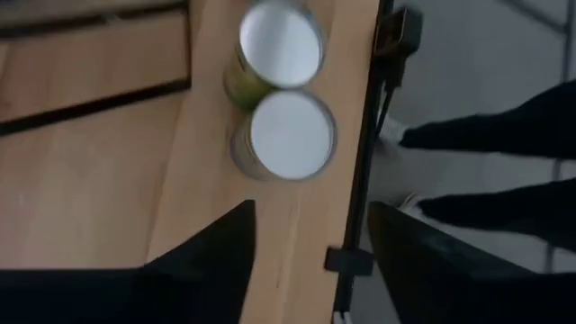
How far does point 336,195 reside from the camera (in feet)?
1.07

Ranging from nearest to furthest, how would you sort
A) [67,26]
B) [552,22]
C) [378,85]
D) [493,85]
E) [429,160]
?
[67,26] < [378,85] < [429,160] < [493,85] < [552,22]

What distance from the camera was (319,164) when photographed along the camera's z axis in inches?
8.43

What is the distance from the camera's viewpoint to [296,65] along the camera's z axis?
0.21 metres

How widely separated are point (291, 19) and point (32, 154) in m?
0.23

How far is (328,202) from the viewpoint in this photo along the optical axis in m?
0.32

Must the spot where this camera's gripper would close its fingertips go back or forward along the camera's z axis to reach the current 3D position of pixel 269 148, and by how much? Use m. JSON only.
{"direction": "forward", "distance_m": 0.090}

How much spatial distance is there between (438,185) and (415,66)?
0.59 metres

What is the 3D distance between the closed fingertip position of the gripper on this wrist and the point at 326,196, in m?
0.21

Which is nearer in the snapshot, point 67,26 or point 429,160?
point 67,26

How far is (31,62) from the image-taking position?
0.24 m

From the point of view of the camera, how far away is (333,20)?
1.110 feet

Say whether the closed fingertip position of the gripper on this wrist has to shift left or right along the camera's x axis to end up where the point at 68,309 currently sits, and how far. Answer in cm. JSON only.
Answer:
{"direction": "left", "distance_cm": 3.7}

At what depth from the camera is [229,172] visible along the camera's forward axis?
28.7 cm

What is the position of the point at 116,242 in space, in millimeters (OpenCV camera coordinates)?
(-151, 68, 252)

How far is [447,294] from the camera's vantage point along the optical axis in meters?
0.06

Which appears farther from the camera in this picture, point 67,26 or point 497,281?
point 67,26

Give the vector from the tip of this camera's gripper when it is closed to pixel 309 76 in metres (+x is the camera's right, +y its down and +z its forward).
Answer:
(0.004, -0.085, 0.107)

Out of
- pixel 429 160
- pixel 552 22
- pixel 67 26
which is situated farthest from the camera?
pixel 552 22

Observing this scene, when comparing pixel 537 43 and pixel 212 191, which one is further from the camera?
pixel 537 43

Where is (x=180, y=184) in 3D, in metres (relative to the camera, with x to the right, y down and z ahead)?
(-0.102, 0.019, 0.271)

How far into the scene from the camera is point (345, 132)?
335 millimetres

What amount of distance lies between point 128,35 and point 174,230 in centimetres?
18.3

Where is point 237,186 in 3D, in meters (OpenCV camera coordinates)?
(-0.052, 0.022, 0.289)

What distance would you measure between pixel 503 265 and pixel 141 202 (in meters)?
0.27

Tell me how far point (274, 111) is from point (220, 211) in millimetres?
128

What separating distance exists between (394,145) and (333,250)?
1.09 meters
